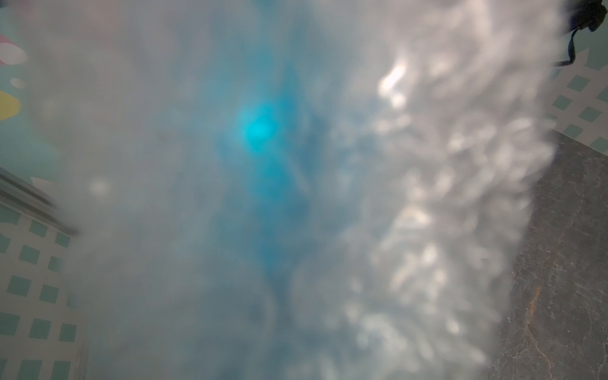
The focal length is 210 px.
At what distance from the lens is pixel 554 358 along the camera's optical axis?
30.0 cm

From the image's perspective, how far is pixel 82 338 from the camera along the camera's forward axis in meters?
0.393

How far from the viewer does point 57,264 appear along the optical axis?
1.384 feet

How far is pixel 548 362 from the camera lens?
0.299 m

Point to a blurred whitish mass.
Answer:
[427,197]

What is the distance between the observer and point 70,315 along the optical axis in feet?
1.333

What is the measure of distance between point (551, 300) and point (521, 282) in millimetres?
41

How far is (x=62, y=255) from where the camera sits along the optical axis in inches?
17.08

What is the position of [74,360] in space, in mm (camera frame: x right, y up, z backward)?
(-414, -293, -377)

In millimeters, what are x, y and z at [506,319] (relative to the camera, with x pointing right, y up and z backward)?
(312, -199, -331)

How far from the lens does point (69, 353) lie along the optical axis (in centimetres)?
37.8

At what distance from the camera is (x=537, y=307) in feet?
1.104
